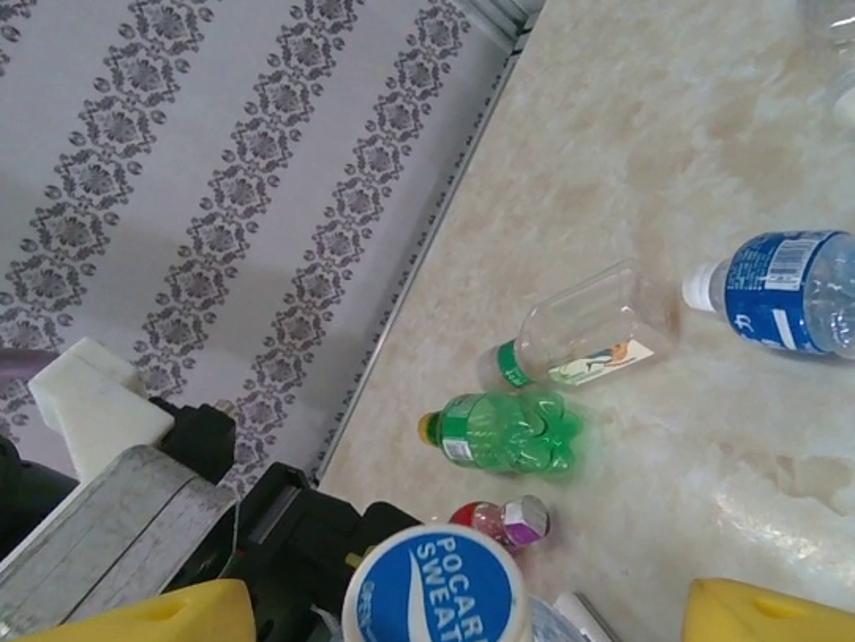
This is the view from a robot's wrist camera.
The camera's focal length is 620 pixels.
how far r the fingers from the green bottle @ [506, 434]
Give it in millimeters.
Roughly 362 millimeters.

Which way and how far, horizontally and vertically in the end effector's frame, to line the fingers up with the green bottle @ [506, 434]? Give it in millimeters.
Shift 31 millimeters to the right and 164 millimeters down.

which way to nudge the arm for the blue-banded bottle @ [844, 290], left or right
I'd say right.

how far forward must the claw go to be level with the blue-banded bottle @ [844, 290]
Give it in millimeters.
About 214 millimeters.

